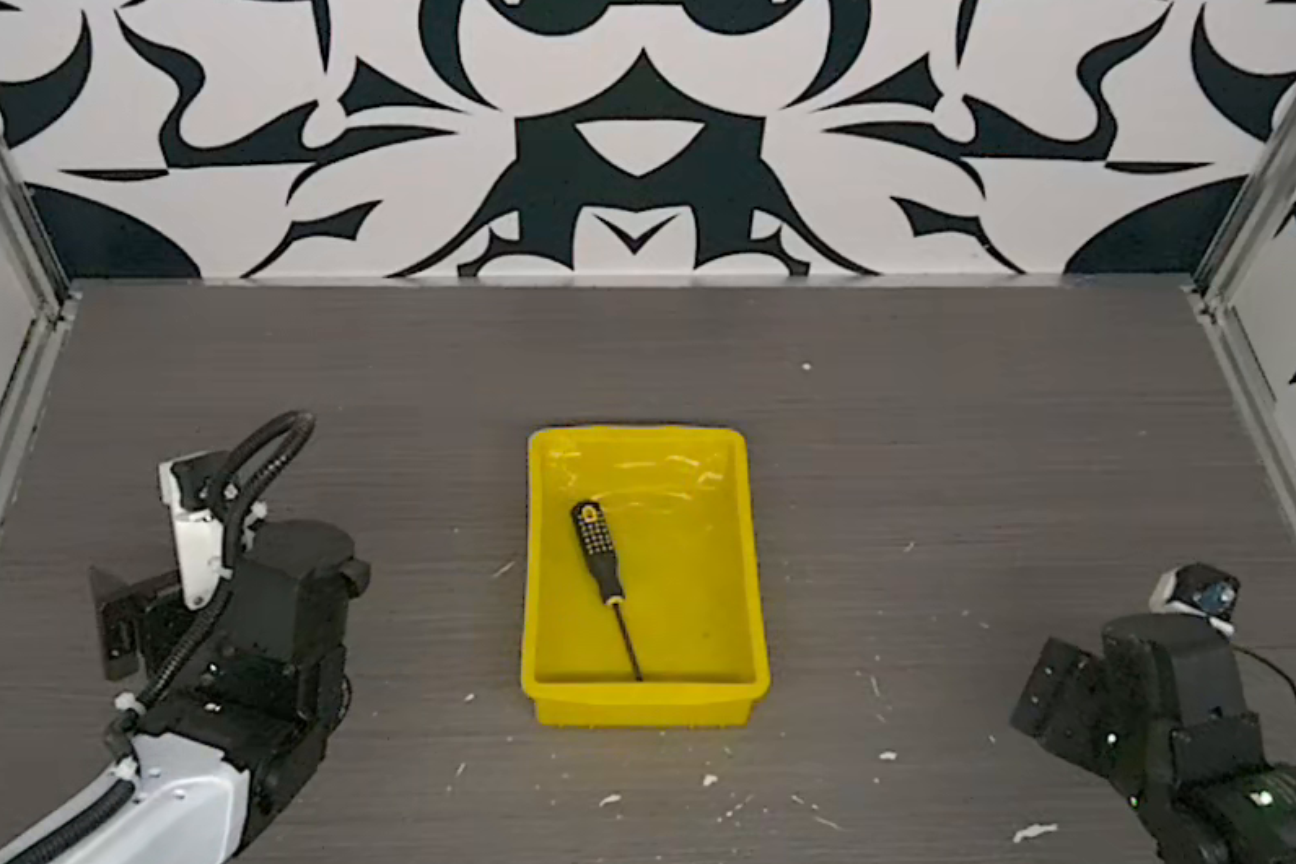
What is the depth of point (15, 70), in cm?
108.7
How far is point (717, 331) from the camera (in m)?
1.26
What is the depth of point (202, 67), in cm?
109.3
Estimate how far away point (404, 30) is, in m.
1.07
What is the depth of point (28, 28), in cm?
105.6
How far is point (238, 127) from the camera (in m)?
1.14
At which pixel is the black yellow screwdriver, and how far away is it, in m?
(593, 526), 1.018 m
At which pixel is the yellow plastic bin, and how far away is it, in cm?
(678, 503), 107.0 cm
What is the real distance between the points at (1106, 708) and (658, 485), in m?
0.42
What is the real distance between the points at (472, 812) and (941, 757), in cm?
35.2
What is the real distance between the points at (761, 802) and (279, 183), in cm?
72.4
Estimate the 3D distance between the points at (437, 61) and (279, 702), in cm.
62.9
